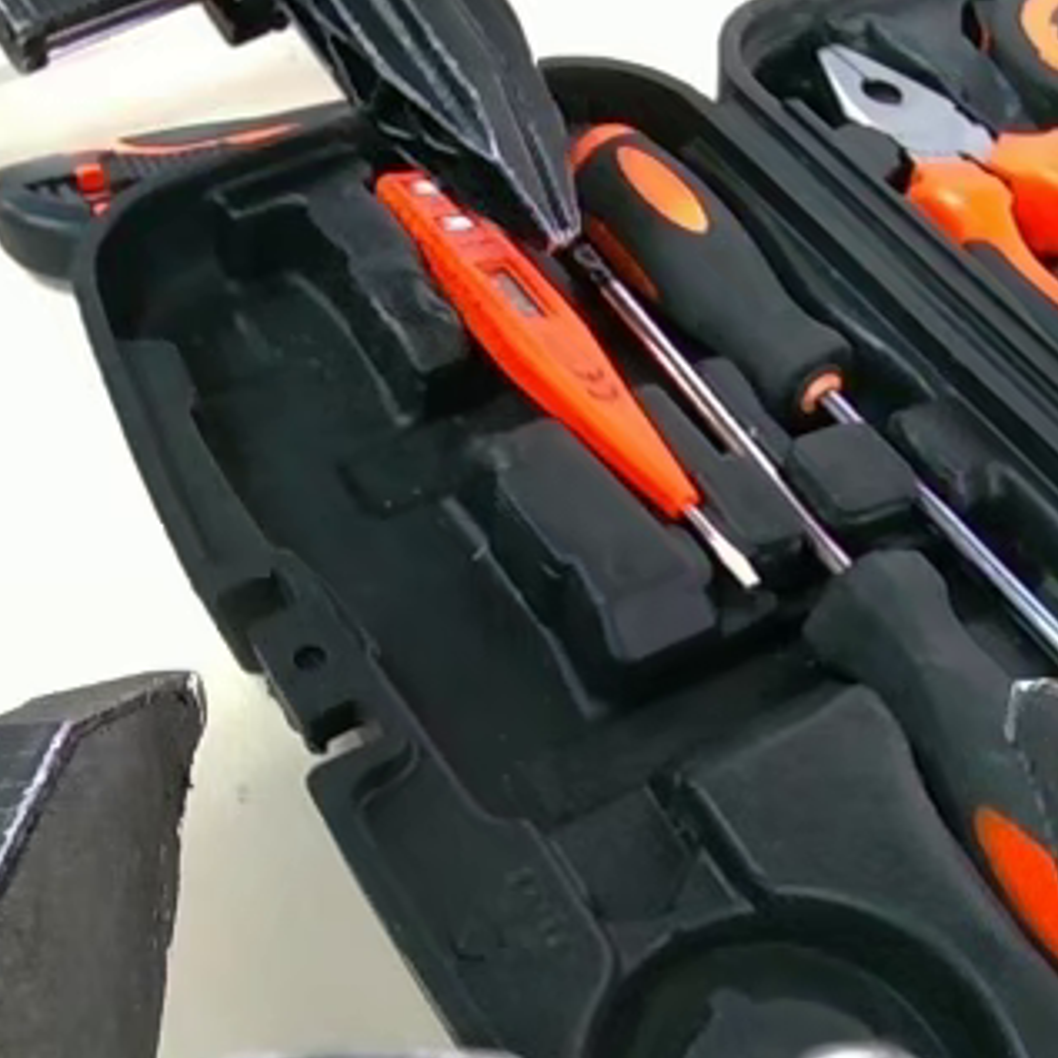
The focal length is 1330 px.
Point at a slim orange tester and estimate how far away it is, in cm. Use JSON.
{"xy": [555, 352], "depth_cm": 24.0}
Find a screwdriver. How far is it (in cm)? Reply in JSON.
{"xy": [755, 285], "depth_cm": 25.6}
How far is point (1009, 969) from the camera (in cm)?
18.0
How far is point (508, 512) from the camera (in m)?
0.226
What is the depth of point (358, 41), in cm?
25.9
